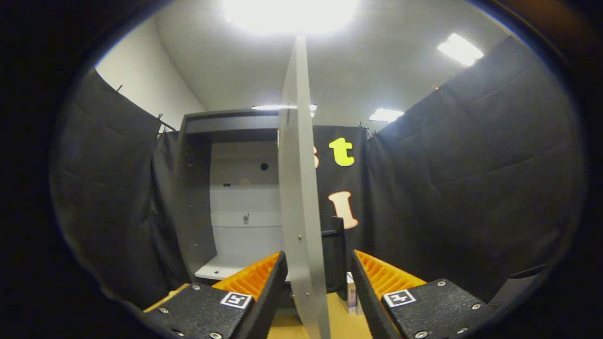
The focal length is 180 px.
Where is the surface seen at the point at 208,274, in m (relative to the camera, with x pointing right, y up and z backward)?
(-0.344, -0.408, -0.456)

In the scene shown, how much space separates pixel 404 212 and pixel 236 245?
3.224ft

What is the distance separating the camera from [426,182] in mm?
805

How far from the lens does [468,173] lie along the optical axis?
528 mm

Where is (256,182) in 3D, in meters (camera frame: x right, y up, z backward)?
(-0.212, -0.066, -0.810)

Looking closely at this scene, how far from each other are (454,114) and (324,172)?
1013mm

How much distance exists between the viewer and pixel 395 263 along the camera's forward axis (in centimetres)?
89.5

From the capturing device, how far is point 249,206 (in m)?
0.77

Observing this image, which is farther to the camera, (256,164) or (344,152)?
(344,152)

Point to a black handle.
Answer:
(337, 242)

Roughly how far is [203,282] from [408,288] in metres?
0.67

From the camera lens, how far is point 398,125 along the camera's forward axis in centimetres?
111.1

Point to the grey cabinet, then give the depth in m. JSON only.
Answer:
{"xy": [197, 192], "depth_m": 0.624}

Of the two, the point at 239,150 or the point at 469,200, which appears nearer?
the point at 469,200

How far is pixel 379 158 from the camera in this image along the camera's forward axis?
130.7cm

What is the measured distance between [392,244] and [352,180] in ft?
2.08

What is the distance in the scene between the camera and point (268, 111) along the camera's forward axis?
60.4 cm

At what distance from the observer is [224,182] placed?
0.79m

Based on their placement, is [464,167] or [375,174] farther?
[375,174]
